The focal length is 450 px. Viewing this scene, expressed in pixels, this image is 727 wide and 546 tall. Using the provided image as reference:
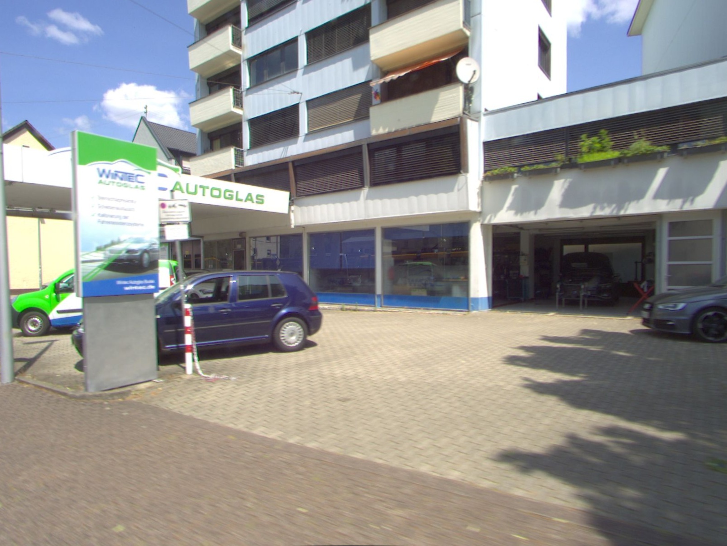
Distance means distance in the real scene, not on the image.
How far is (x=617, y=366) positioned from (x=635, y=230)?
1292 cm

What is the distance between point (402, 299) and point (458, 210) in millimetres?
3697

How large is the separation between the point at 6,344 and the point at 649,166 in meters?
13.7

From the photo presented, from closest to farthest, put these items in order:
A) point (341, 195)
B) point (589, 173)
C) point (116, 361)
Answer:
point (116, 361) → point (589, 173) → point (341, 195)

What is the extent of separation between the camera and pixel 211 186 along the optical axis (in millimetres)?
14457

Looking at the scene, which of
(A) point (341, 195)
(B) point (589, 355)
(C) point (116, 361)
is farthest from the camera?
(A) point (341, 195)

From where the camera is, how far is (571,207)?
12522mm

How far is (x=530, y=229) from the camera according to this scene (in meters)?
17.3

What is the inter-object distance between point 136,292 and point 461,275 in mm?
10712

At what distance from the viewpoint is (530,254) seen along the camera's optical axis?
1821 centimetres

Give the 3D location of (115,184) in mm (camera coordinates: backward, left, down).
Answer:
(-5496, 3099, -1066)

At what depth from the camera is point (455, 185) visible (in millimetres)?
13684

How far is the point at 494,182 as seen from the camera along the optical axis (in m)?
13.8

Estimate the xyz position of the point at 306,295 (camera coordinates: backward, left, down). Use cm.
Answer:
(-807, 103, 39)

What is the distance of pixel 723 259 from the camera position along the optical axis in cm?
1111

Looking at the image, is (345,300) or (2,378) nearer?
(2,378)

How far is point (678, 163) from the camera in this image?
36.5 feet

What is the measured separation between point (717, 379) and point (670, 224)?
7441 millimetres

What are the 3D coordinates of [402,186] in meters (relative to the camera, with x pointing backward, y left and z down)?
(-14.84, -1.27, -2.73)

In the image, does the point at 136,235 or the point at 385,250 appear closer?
the point at 136,235

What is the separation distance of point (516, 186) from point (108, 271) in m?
11.3

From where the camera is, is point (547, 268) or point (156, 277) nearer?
point (156, 277)

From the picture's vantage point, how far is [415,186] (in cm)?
1451
